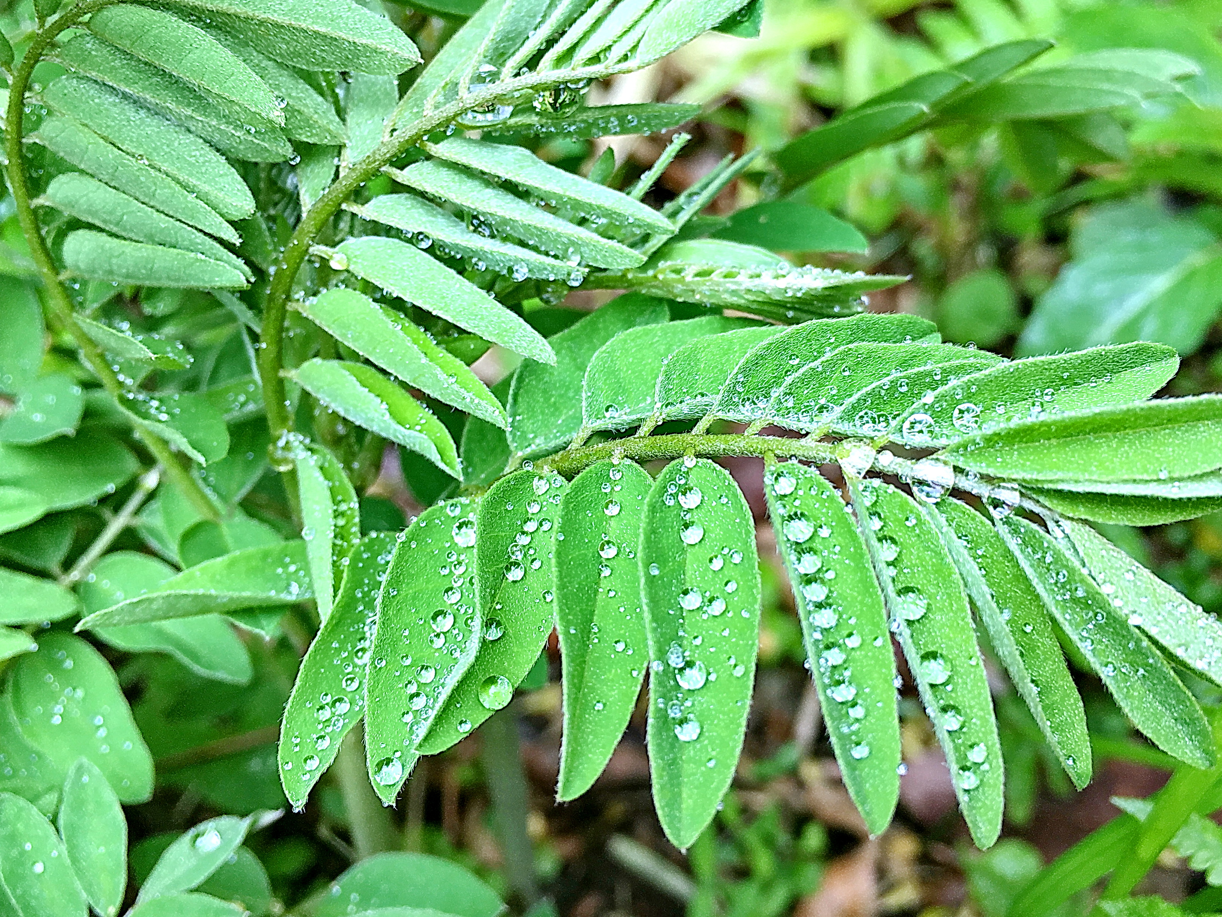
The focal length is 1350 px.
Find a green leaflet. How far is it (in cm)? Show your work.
Position in the image: (698, 639)
Endpoints: (690, 844), (701, 462)
Apparent size = sqrt((701 - 690)**2 + (844 - 462)**2) = 382 px
Actual size ~ 3.1 cm
Depth = focal length * actual size / apparent size = 1350 * 3.1 / 382 = 11.0 cm
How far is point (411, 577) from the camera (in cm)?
12.1
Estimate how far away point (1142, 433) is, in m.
0.106
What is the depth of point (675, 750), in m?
0.106
